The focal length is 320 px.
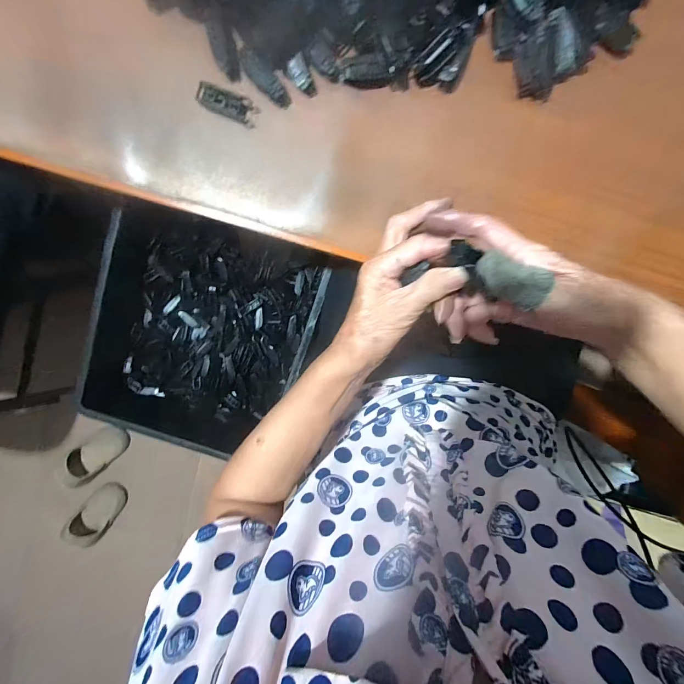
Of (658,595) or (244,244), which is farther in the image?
(244,244)

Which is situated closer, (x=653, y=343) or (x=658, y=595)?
(x=658, y=595)

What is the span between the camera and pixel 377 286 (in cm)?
24.1

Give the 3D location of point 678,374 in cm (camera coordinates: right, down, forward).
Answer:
(23.8, 2.3, 22.5)

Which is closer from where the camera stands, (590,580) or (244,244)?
(590,580)

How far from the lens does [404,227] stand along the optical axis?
0.258 m

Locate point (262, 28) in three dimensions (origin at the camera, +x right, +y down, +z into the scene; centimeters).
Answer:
(-6.9, -27.4, 27.8)

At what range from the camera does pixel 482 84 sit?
0.300m

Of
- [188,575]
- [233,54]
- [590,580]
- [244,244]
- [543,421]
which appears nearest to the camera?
[590,580]

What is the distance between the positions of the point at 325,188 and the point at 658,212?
33.6 cm

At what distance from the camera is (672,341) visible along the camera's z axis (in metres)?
0.219

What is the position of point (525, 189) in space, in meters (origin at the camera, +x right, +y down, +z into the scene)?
(0.183, -0.152, 0.317)

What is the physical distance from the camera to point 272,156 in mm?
311

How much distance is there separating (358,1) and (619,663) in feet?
1.532

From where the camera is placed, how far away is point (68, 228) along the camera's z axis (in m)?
0.788

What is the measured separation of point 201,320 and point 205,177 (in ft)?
1.574

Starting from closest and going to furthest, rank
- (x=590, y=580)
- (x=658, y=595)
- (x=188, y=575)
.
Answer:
(x=658, y=595) < (x=590, y=580) < (x=188, y=575)

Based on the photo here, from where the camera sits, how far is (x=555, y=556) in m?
0.221

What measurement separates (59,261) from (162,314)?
303mm

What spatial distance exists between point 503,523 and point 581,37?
0.414 m

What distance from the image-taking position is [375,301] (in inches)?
9.51

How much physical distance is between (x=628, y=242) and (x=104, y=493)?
1382mm

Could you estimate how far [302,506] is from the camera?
0.270 metres
